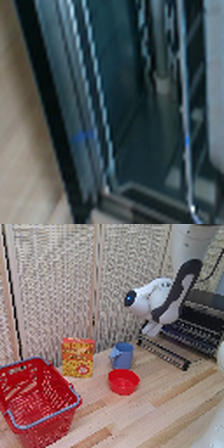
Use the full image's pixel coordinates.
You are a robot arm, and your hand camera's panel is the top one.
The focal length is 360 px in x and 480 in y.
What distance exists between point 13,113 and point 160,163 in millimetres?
112

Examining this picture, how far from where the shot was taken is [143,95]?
0.306 meters

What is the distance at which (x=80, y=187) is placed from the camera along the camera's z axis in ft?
0.813

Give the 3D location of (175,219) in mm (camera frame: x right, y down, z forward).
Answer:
(42, 54, 240)

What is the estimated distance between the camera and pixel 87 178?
9.89 inches

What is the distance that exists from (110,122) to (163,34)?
6.6cm

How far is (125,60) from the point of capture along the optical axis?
279mm

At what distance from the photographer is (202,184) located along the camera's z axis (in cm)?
24.6

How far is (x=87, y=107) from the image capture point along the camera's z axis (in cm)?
23.5

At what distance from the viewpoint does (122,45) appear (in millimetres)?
273

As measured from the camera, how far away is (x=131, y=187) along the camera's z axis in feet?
0.853

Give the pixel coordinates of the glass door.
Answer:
(72,95)

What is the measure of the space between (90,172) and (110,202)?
24 millimetres

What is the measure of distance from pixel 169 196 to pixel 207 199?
2.6 centimetres

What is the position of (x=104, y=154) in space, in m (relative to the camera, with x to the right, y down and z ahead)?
(-0.005, 0.023, 0.261)

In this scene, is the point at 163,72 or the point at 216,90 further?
the point at 163,72
